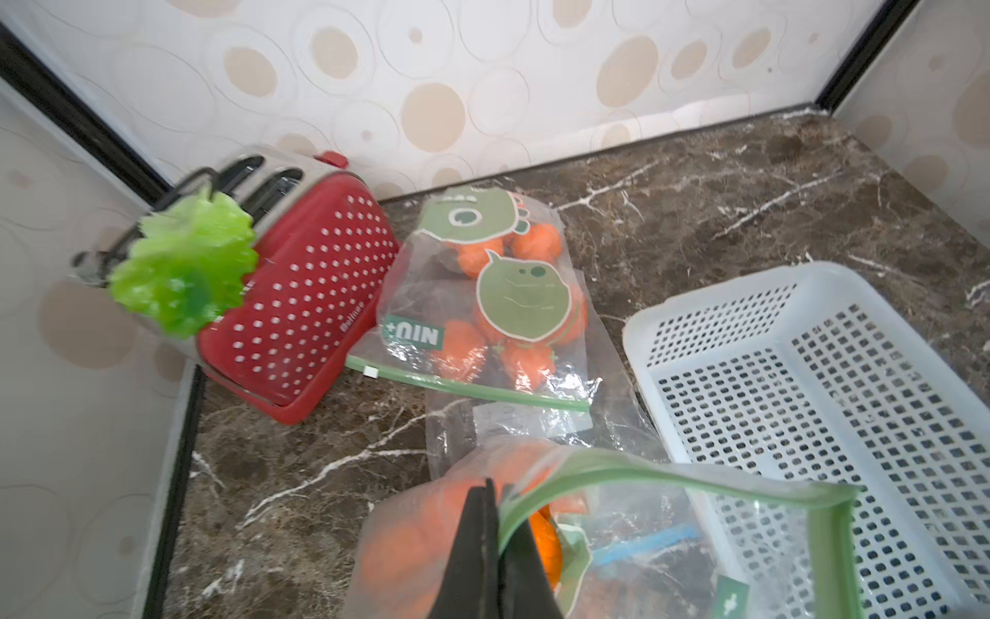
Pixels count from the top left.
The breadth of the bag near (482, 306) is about 0.233 m.
